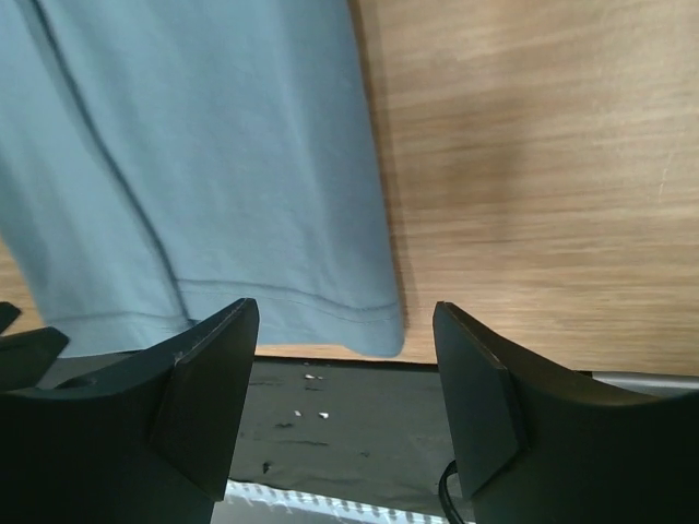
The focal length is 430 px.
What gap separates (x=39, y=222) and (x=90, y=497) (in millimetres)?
244

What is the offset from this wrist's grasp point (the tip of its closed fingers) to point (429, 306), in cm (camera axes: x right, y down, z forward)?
(3.8, 0.2, 4.0)

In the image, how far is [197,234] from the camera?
0.701 feet

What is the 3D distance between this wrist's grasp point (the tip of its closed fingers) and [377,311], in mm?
52

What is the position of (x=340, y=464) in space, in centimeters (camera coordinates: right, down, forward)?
(-0.7, 12.2, 25.6)

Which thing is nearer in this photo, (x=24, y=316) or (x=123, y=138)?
(x=123, y=138)

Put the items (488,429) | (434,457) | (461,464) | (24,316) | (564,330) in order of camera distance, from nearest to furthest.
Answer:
(488,429) → (461,464) → (564,330) → (434,457) → (24,316)

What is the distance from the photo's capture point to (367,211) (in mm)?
177

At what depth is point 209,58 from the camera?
0.558 feet

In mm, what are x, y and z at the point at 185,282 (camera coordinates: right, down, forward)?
(-90, 11, 232)

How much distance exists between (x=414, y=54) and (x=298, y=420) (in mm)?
204

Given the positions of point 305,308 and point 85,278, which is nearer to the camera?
point 305,308

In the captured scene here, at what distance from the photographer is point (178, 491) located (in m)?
0.084

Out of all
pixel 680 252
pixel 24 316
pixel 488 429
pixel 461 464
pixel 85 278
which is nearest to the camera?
pixel 488 429

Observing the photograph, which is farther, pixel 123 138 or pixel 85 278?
pixel 85 278

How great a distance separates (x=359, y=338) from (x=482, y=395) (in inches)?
4.57

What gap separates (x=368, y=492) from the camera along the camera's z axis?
260 mm

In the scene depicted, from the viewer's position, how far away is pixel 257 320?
0.493 ft

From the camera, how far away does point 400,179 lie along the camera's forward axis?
0.549 ft

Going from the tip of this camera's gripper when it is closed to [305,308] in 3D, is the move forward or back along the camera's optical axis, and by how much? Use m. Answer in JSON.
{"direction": "forward", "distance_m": 0.064}

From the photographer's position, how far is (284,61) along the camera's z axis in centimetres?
16.1

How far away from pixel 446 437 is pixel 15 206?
277mm

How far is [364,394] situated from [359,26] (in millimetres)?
171

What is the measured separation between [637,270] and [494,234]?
0.170ft

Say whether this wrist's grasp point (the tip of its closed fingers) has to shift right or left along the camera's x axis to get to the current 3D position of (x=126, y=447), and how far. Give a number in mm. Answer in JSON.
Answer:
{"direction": "left", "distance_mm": 31}

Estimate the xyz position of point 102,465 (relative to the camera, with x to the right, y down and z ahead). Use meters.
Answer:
(-0.036, 0.029, 0.060)

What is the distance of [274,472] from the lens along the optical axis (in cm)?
28.2
